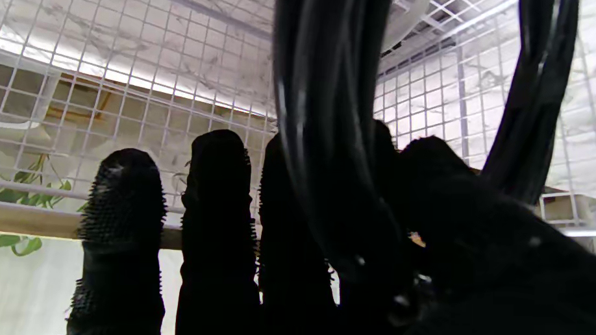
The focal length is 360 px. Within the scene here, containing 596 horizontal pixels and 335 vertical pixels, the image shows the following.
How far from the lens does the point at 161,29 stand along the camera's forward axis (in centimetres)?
30.3

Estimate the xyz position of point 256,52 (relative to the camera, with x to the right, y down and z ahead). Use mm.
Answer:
(-40, -109, 330)

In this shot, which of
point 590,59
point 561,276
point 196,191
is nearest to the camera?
point 561,276

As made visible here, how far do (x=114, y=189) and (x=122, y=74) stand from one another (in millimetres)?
360

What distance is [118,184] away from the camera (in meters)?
0.09

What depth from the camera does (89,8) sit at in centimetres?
28.6

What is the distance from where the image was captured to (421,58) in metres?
0.26

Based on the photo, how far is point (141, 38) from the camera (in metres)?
0.32

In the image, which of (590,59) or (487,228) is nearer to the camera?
(487,228)

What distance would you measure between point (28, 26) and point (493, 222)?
0.41 m

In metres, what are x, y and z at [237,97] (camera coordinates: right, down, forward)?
(-0.073, -0.086, 0.428)

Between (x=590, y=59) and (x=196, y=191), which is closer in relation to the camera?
(x=196, y=191)

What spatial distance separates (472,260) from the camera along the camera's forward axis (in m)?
0.07

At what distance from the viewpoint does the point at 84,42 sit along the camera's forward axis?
1.088 feet

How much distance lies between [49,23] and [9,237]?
14.37 inches

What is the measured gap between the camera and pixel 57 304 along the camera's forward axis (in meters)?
0.50

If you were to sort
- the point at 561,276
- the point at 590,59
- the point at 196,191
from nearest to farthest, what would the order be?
the point at 561,276, the point at 196,191, the point at 590,59

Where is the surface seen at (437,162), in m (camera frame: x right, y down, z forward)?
(0.034, -0.001, 0.086)

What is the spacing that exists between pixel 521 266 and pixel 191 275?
7.7 centimetres

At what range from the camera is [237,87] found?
0.41 meters

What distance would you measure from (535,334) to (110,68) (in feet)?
1.42

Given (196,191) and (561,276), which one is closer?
(561,276)

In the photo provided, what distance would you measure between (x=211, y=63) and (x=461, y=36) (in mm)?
233
